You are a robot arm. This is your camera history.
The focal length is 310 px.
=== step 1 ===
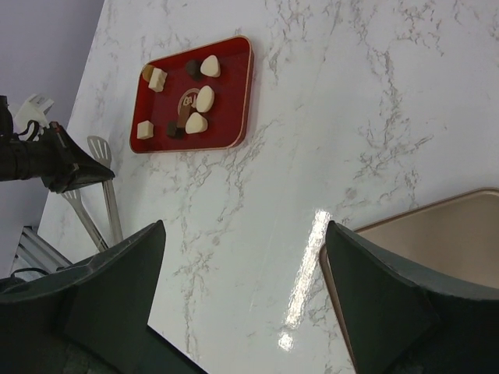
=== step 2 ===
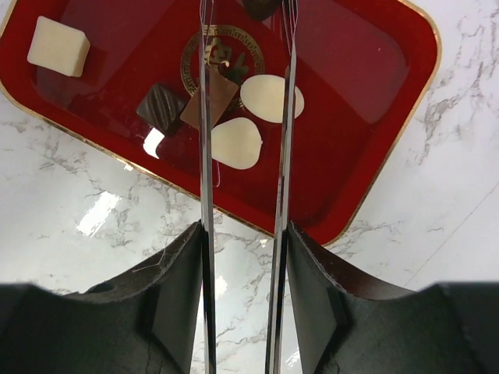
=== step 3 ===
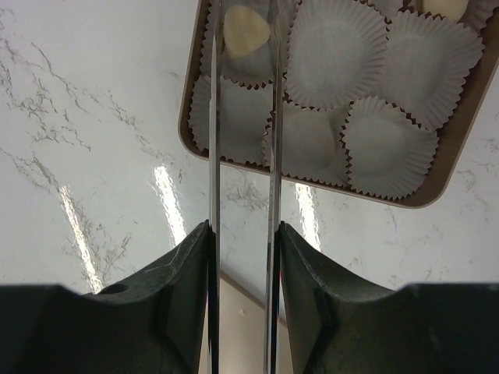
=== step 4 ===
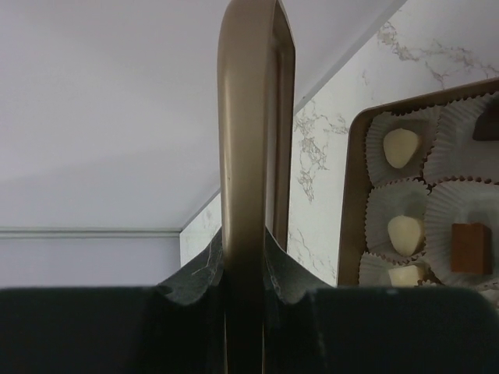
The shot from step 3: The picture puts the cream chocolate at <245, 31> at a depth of 21 centimetres.
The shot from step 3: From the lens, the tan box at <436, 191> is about 20 centimetres away.
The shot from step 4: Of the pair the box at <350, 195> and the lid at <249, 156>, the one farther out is the box.
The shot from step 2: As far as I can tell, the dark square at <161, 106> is 19 centimetres from the camera.
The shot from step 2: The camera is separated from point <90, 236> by 21 centimetres.
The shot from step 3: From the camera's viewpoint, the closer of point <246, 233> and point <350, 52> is point <350, 52>.
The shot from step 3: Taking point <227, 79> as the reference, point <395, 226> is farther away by 5 centimetres.
